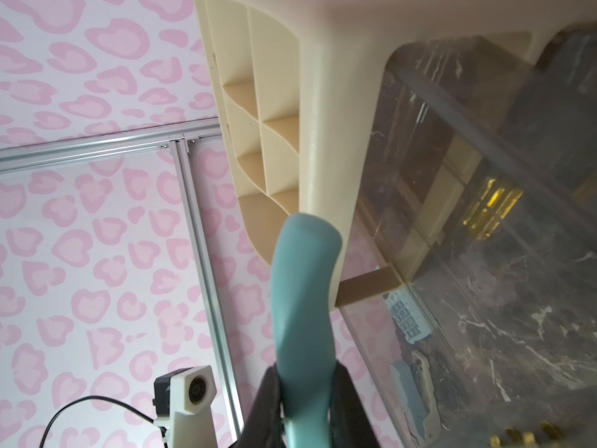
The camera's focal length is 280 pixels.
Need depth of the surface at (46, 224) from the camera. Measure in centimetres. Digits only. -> 58.0
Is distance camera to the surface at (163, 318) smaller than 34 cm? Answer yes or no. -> No
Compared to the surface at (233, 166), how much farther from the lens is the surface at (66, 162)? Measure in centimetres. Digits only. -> 29.5
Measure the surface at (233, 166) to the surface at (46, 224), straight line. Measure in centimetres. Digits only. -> 54.1
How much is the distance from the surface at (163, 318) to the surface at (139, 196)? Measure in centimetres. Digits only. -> 25.4
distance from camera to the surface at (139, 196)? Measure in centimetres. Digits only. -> 61.5
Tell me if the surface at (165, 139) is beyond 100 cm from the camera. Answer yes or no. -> No
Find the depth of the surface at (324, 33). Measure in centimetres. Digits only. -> 8.6
